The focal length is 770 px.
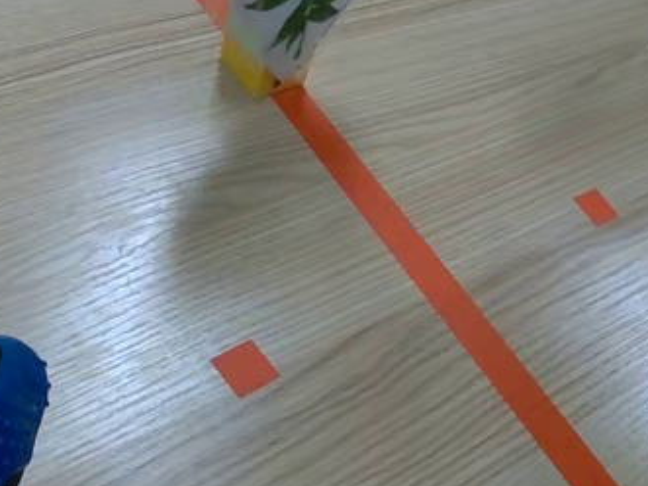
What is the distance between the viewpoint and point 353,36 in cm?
43.3

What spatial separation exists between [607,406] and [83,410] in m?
0.218

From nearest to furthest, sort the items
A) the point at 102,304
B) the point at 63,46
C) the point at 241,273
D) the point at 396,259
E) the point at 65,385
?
the point at 65,385 < the point at 102,304 < the point at 241,273 < the point at 396,259 < the point at 63,46

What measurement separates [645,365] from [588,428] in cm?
4.8

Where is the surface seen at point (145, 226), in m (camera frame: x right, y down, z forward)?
(-0.075, -0.007, 0.326)

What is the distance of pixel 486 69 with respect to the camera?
0.445 meters

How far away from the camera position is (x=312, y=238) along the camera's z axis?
34.4cm

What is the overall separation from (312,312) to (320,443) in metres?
0.058

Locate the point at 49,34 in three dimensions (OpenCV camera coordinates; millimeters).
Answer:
(-132, -100, 378)

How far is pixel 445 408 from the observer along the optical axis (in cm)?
31.0

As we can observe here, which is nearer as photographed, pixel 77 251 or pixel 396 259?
pixel 77 251

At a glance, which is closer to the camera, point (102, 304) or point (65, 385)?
point (65, 385)

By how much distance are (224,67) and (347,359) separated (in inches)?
6.60

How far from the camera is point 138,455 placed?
26.7 centimetres

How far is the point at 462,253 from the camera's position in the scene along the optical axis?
36.1cm

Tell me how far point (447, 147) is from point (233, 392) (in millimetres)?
179

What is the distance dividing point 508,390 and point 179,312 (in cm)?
14.1

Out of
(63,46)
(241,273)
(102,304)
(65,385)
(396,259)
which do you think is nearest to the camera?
(65,385)

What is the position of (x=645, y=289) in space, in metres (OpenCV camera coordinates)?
(0.155, 0.023, 0.377)

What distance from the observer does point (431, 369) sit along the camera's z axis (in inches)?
12.59

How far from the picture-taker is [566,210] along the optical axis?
39.5 centimetres

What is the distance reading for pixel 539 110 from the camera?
0.436 m

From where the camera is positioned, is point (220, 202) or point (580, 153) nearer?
point (220, 202)
